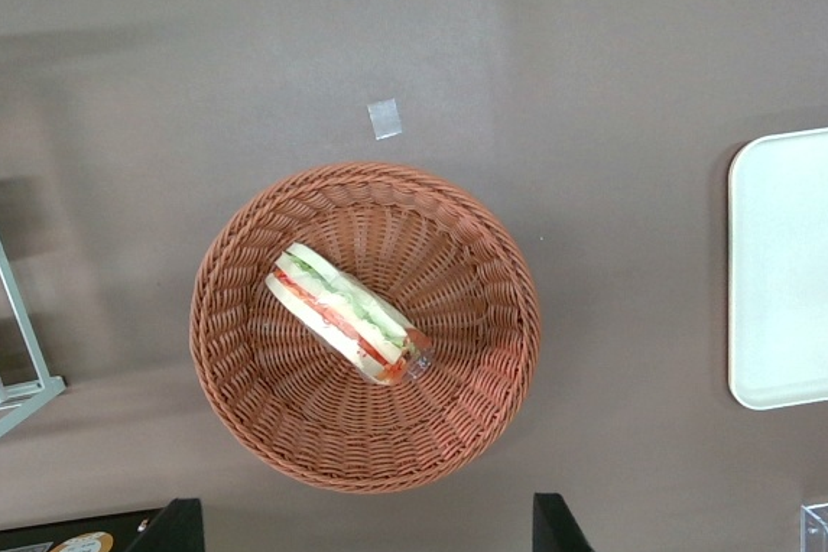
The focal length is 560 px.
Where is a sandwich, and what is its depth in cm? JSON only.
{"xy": [344, 315], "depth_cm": 41.6}
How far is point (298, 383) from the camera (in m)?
0.525
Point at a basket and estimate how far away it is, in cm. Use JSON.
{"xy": [236, 377], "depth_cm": 48.9}
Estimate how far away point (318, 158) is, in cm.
49.0
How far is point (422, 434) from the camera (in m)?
0.517
